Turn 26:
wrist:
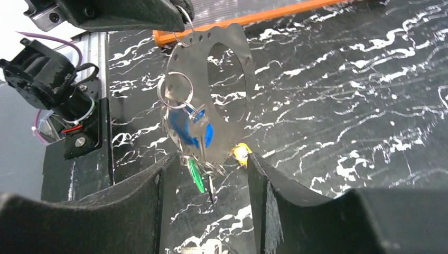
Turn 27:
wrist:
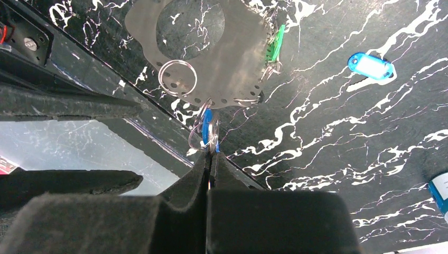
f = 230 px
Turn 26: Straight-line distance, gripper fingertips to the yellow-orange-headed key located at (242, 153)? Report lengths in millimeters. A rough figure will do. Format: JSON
{"value_mm": 186}
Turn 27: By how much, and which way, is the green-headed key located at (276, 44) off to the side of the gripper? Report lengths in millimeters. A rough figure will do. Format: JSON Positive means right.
{"right_mm": 72}
